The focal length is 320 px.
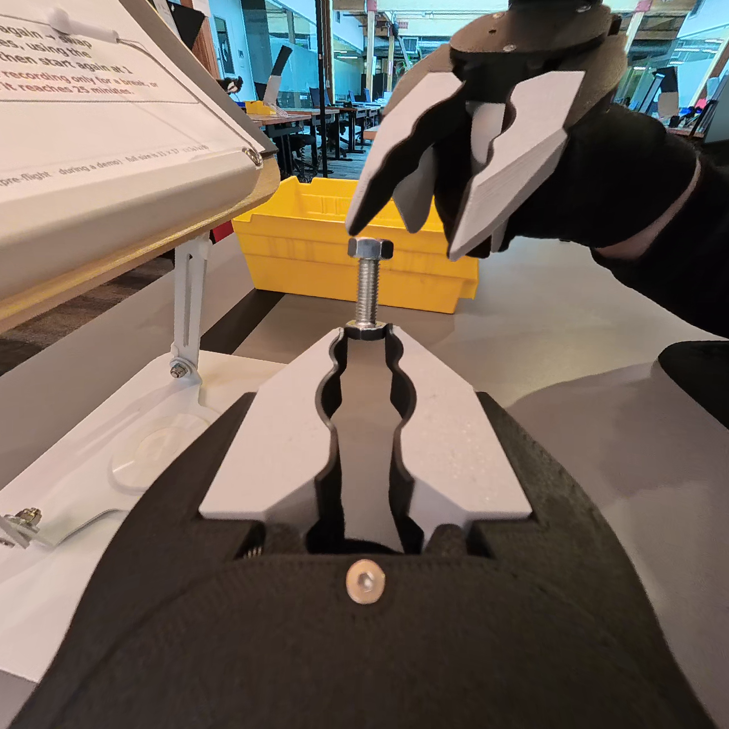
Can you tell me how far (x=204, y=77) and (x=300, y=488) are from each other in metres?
0.28

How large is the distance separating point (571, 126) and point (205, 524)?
0.560 feet

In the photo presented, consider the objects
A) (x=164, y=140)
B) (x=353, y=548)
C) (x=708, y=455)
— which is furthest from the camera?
(x=708, y=455)

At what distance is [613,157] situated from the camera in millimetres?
193

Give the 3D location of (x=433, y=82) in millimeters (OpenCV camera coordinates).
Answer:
(34, -140, 155)

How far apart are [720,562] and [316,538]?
241mm

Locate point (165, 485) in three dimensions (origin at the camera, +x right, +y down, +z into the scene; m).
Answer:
(-0.043, 0.026, 0.068)

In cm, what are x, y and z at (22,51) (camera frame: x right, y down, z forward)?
(-13.8, -12.6, 12.7)

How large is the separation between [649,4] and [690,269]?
8.02 meters

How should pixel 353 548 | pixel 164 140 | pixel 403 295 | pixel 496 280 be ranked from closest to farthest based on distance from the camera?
pixel 164 140, pixel 353 548, pixel 403 295, pixel 496 280

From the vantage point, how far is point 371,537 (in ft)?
0.64

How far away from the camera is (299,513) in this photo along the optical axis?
68mm

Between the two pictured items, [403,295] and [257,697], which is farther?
[403,295]

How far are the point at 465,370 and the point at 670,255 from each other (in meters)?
0.18

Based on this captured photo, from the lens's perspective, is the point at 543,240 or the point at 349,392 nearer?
the point at 349,392

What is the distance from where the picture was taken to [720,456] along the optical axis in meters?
0.24

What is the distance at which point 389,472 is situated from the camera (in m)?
0.23

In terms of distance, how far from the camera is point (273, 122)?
96.77 inches

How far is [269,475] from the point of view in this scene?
70 millimetres

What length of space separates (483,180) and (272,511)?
0.411 feet

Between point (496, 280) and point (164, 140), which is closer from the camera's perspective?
point (164, 140)

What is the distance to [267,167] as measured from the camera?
8.84 inches

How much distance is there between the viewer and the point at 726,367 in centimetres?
29.5
